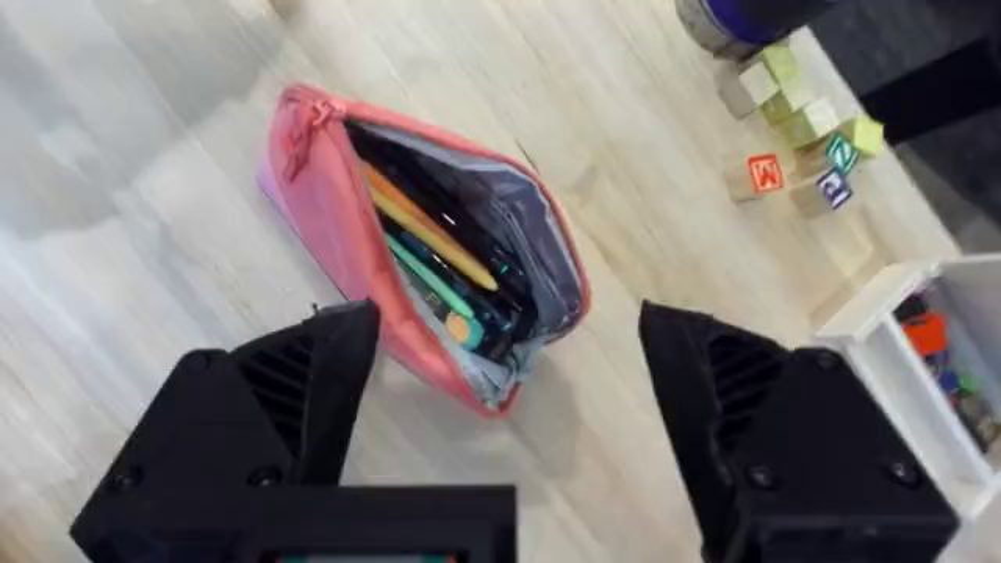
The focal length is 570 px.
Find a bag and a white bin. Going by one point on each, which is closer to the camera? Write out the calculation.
Bag: at (315, 188), depth ≈ 31.8 cm
White bin: at (907, 335), depth ≈ 46.8 cm
Comparison: 31.8 < 46.8
Closer to the camera: bag
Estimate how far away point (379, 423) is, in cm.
37.6
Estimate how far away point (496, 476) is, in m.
0.394
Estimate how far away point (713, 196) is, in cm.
47.8
